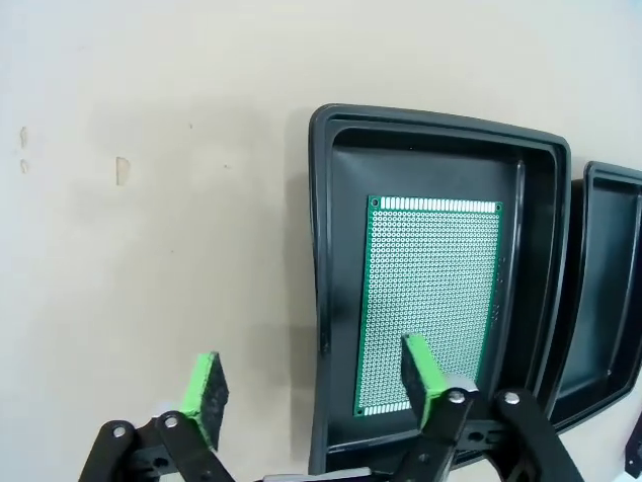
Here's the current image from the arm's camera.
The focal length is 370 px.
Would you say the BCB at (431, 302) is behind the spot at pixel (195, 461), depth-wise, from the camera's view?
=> Yes.
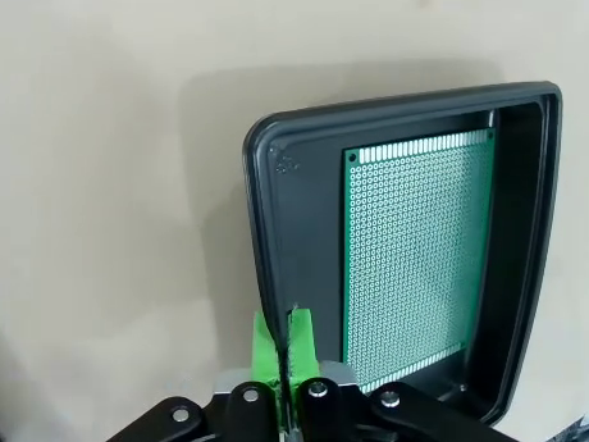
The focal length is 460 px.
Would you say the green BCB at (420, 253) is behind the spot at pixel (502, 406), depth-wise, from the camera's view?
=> No.
